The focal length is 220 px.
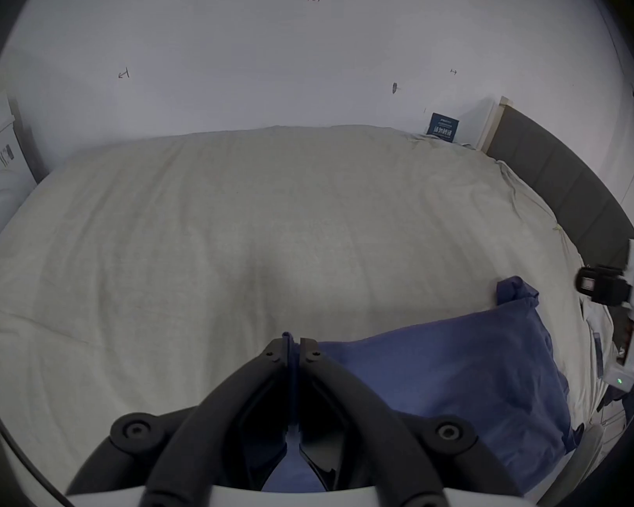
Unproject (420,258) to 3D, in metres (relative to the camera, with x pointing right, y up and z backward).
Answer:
(0.171, -0.010, -0.341)

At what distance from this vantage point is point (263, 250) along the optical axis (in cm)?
30.7

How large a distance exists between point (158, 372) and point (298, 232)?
0.272 meters

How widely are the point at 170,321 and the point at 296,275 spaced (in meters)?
0.172

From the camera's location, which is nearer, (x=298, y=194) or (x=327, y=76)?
(x=298, y=194)

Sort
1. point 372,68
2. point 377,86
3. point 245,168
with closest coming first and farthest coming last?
point 245,168, point 372,68, point 377,86

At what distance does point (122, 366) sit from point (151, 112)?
81.1cm

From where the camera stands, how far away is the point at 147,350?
0.190m

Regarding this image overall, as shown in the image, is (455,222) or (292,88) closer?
(455,222)

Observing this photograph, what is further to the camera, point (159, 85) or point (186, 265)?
point (159, 85)

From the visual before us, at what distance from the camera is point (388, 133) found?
70.2 centimetres

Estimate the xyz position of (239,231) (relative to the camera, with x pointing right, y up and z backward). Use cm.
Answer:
(-11.9, 3.4, -32.5)

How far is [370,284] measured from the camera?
11.70 inches

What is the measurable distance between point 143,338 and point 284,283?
0.635ft

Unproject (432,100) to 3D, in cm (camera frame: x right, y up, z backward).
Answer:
(50.7, 62.8, -70.9)

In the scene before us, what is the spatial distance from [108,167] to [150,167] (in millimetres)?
185

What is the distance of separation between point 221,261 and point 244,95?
24.85 inches

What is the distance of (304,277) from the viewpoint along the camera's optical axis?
289mm

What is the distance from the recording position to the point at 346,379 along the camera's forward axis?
2.95 inches

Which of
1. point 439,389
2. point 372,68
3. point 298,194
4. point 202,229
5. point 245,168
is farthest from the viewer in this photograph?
point 372,68

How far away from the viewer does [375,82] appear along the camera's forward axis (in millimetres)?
632

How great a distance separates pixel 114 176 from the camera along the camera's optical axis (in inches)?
15.19

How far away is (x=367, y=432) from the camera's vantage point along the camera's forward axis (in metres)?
0.048
